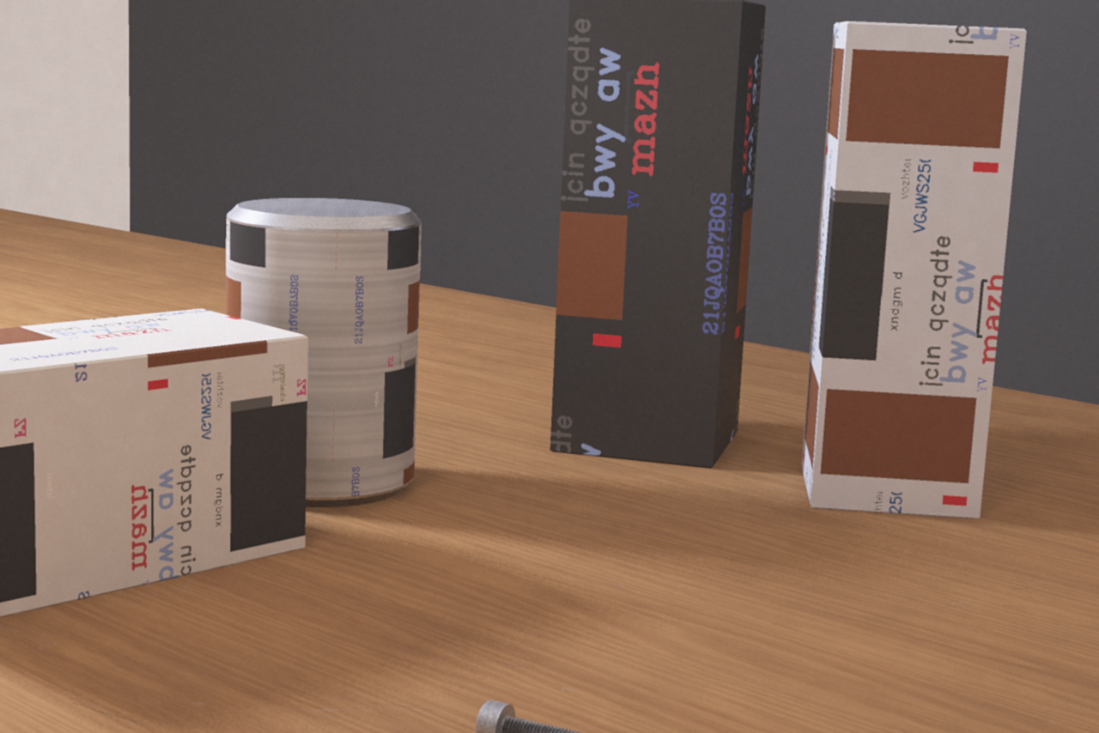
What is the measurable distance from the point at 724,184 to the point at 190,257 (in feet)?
2.217

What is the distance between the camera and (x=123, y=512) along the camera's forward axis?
1.740ft

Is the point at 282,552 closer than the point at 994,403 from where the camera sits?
Yes

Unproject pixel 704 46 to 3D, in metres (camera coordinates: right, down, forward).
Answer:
(0.063, -0.130, 0.687)

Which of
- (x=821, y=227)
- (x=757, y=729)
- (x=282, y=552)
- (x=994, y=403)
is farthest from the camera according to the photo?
(x=994, y=403)

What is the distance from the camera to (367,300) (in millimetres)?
623

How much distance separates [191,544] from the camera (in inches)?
21.68

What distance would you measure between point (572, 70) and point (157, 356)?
0.249 m

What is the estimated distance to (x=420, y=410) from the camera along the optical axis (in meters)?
0.803

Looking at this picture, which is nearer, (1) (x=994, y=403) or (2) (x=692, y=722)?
(2) (x=692, y=722)

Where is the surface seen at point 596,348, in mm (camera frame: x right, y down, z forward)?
(20, -8, 721)

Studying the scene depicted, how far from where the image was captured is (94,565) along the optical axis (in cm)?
52.6

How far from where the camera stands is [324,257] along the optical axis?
61.4 centimetres

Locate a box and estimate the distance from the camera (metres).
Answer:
(910, 266), 0.642 metres

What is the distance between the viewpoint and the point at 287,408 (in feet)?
1.867

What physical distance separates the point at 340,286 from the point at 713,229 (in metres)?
0.168

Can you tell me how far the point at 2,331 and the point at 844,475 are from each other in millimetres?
318

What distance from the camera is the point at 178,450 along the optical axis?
0.541m
